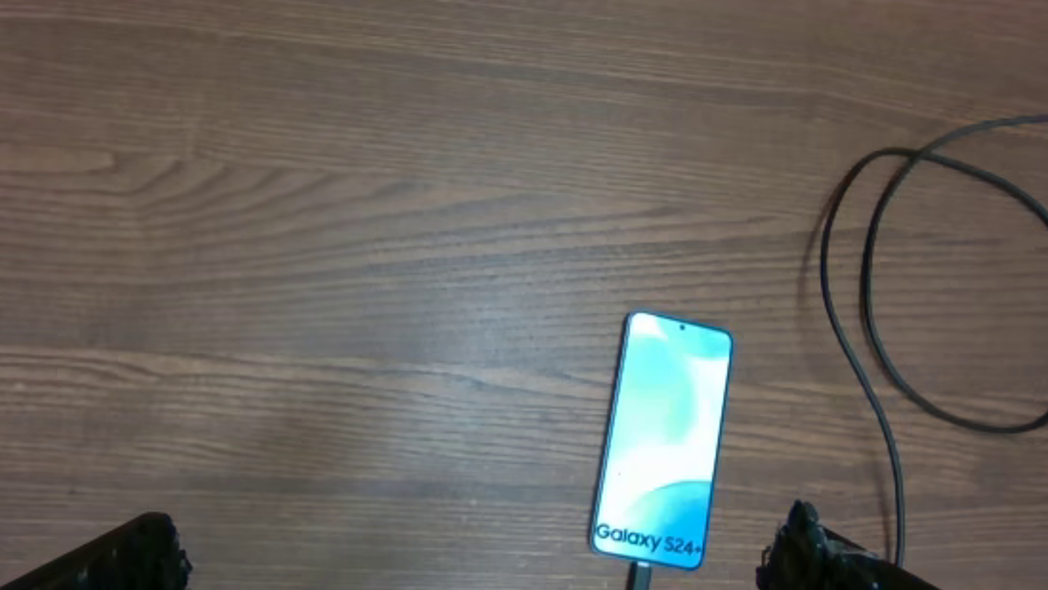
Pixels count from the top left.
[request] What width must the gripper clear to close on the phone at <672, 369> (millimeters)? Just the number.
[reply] 74
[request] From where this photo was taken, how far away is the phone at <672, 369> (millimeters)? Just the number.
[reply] 409
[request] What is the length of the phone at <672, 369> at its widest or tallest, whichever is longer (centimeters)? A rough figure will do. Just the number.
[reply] 16
